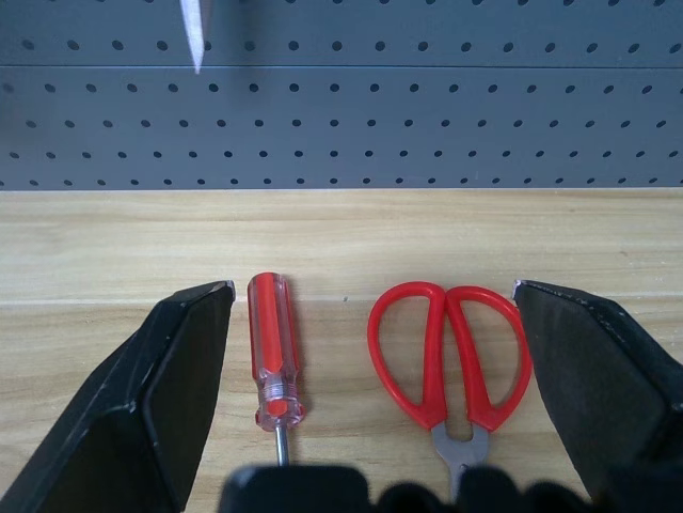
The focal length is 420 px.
I want to know how far point (x=315, y=244) is from the camera. Give it in centimeters. Answer: 28.0
Can you tell how much farther the camera is from point (x=146, y=292) than from point (x=308, y=444), in centimeters? Answer: 5.6
I want to know how far point (x=56, y=167) is from the camera. Give it in centimeters. Answer: 30.1
Check which of point (x=233, y=94) and point (x=620, y=417) is farther from the camera. Answer: point (x=233, y=94)
